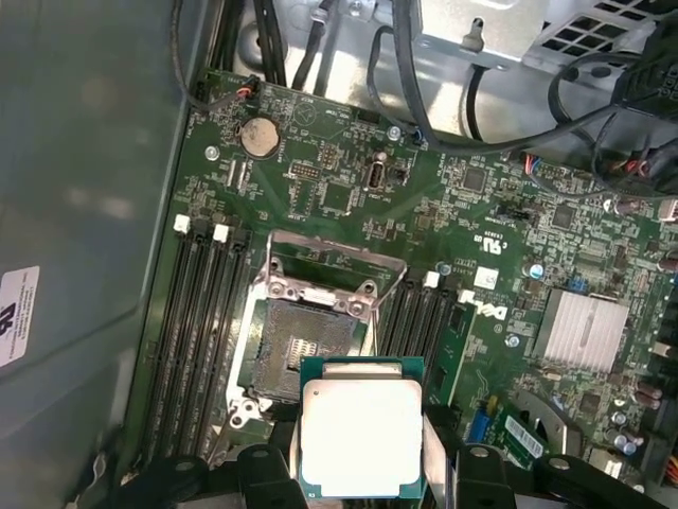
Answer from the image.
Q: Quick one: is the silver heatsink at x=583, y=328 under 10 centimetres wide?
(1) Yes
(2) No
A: (1) Yes
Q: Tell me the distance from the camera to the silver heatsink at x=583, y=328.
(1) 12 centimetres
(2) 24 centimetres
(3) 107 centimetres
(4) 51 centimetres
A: (2) 24 centimetres
